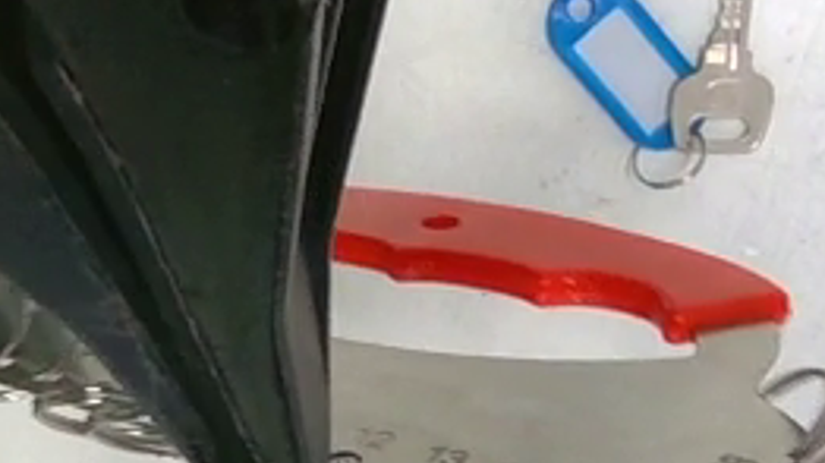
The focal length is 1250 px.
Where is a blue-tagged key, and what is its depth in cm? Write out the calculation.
Location: (606, 33)
Edge pixels: (589, 92), (660, 29)
Size in the image = sqrt((660 - 589)**2 + (92 - 29)**2) = 95 px
Real size ~ 2.2 cm
Distance = focal length * real size / size in the image = 1250 * 2.2 / 95 = 28.9 cm
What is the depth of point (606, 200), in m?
0.321
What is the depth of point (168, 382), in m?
0.115
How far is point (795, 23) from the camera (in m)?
0.295
